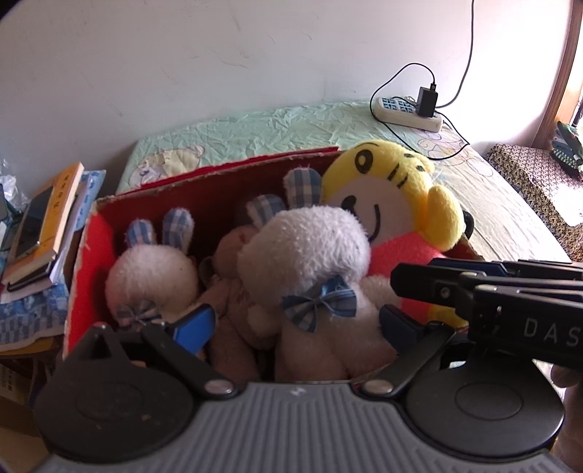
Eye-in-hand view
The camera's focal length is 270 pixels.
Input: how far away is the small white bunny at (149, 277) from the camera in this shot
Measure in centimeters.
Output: 17cm
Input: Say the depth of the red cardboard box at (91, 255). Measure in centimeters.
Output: 17cm
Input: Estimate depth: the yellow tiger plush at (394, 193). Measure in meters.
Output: 0.18m
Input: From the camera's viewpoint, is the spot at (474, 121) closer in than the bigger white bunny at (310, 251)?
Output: No
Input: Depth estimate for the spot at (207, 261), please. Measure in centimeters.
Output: 26cm
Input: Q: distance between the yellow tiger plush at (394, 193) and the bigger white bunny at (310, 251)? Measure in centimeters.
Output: 8cm
